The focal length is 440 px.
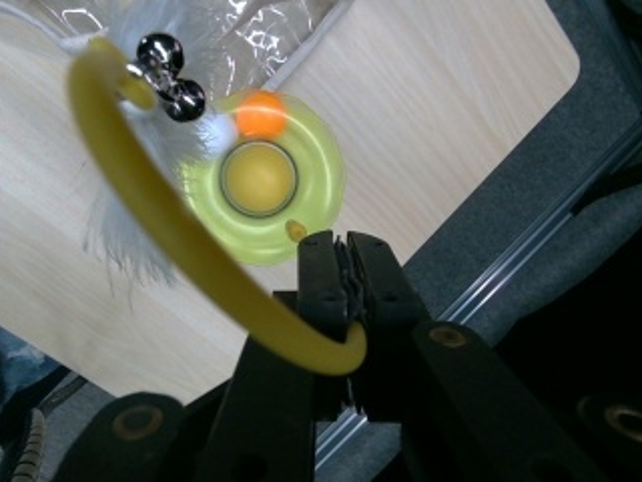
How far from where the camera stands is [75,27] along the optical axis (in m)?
0.347

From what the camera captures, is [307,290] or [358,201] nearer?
[307,290]

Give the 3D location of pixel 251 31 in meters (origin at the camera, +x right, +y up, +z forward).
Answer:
(-0.062, 0.186, 0.384)

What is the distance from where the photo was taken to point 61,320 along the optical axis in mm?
405

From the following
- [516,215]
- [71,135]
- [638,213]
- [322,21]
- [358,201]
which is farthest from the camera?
[638,213]

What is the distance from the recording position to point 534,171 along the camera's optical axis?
1.243 metres

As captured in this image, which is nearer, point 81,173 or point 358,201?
point 81,173

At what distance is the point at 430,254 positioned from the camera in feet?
4.035

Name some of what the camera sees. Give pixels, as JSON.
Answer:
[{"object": "yellow flexible wand", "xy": [169, 215]}, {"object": "orange ball", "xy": [261, 113]}]

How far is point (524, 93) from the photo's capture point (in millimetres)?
474

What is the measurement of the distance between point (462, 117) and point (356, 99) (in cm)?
12.0

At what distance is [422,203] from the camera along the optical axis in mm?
477

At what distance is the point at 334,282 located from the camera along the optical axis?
8.7 cm

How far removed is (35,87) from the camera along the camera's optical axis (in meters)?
0.351

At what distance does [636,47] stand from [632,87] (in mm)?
105

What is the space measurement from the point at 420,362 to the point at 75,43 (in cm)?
40.0

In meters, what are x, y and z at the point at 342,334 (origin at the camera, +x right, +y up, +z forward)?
(0.004, -0.017, 0.080)

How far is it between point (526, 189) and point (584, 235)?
10.80 inches
